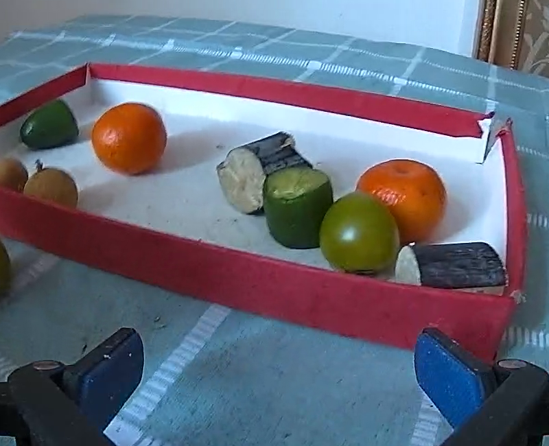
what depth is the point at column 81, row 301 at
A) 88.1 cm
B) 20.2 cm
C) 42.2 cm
B) 20.2 cm
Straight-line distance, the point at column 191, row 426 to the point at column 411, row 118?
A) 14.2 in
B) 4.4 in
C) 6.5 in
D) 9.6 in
D) 9.6 in
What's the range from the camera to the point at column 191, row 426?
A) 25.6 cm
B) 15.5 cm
B) 15.5 cm
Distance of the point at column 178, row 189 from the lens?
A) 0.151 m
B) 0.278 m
B) 0.278 m
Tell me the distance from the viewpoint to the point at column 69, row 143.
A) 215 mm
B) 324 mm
B) 324 mm
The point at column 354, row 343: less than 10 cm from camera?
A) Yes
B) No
B) No
